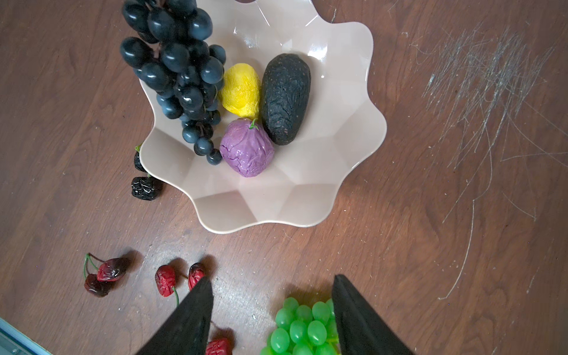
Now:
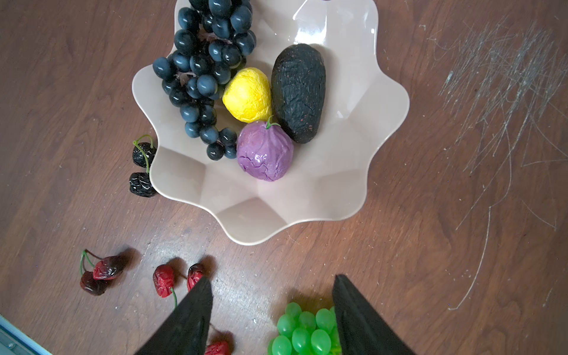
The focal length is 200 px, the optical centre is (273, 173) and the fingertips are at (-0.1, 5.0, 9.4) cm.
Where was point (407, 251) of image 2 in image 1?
[397, 244]
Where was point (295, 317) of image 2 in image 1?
[292, 311]
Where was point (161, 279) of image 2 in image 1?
[163, 279]
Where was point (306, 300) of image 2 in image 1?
[303, 294]
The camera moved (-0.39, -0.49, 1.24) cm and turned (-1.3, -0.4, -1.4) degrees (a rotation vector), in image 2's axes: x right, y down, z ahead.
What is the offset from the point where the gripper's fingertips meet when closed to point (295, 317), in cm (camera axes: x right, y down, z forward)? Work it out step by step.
Same point in image 1: (292, 311)
Lens distortion: small
Without the rotation = (292, 311) rotated by (1.3, 0.4, 1.4) degrees = (290, 305)
Shift in y = 305 - 317 = -12 px
Pixels from centre = 305 - 173 = 132 px
Depth = (focal length * move down - pixels from centre * move ahead) / shift = (200 * (-0.49) - 132 * 1.24) / (-12) = (-98 - 163.68) / (-12) = -261.68 / (-12) = 21.8 cm
Right of the camera ~ 2.4 cm
Down from the camera ~ 14.8 cm
From the fingertips = (right, down, depth) - fingertips = (2.4, 14.8, 21.8) - (-0.1, 5.0, 9.4) = (2.5, 9.8, 12.4) cm
Between the fingers? no
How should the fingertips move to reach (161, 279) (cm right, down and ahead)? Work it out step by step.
Same point in image 1: (163, 279)
Lens distortion: small
Without the rotation = (163, 279) rotated by (1.3, 0.4, 1.4) degrees = (164, 270)
Shift in y = 270 - 279 = -9 px, too small to triangulate
Depth by eye ~ 22.2 cm
Right of the camera ~ -12.4 cm
Down from the camera ~ 11.1 cm
From the fingertips = (right, down, depth) - fingertips = (-12.4, 11.1, 22.2) - (-0.1, 5.0, 9.4) = (-12.3, 6.1, 12.8) cm
Between the fingers? no
